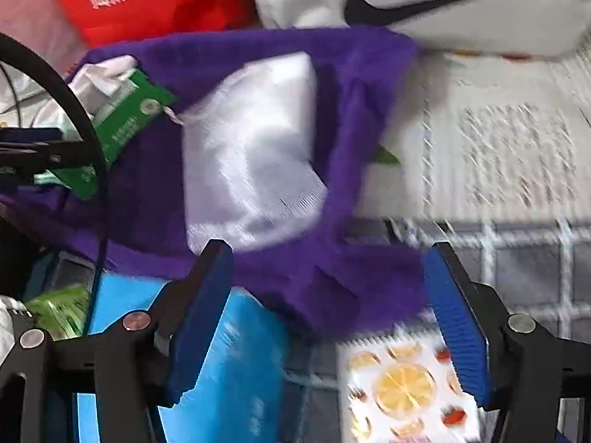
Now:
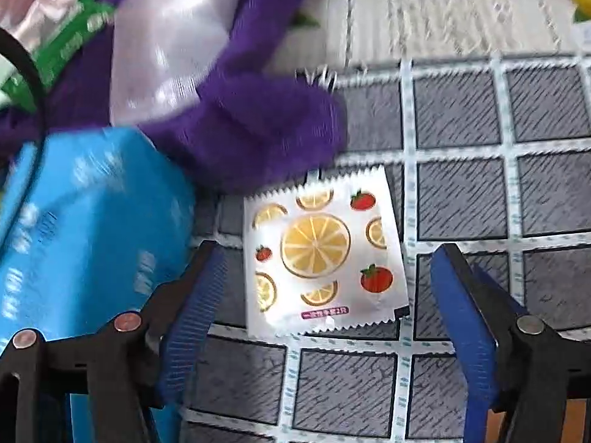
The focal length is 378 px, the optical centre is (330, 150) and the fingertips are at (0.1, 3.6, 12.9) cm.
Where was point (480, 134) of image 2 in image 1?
[545, 297]
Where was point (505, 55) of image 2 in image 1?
[570, 222]
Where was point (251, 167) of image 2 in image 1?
[345, 318]
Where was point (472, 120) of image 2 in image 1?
[540, 285]
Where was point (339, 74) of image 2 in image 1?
[425, 230]
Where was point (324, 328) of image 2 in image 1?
out of view
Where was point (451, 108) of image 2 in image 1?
[524, 273]
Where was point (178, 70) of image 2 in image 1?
[265, 205]
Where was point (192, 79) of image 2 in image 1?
[282, 219]
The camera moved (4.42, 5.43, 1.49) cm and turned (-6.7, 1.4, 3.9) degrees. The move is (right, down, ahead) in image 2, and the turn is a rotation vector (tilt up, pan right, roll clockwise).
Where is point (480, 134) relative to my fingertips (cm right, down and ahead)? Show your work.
Match in image 1: (545, 297)
Lens distortion: too large to triangulate
Estimated depth: about 15.1 cm
Right of the camera: about 6.4 cm
Down from the camera: about -0.7 cm
Offset = (right, down, depth) - fingertips = (6.4, -0.7, 15.1) - (0.1, 3.6, 12.9) = (6.3, -4.3, 2.2) cm
Between the fingers? no
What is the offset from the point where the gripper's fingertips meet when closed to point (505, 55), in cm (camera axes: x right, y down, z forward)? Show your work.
Match in image 1: (570, 222)
Lens distortion: too large to triangulate
Estimated depth: about 15.8 cm
Right of the camera: about 8.1 cm
Down from the camera: about -4.4 cm
Offset = (right, down, depth) - fingertips = (8.1, -4.4, 15.8) - (0.1, 3.6, 12.9) = (8.0, -8.0, 2.9) cm
Between the fingers? no
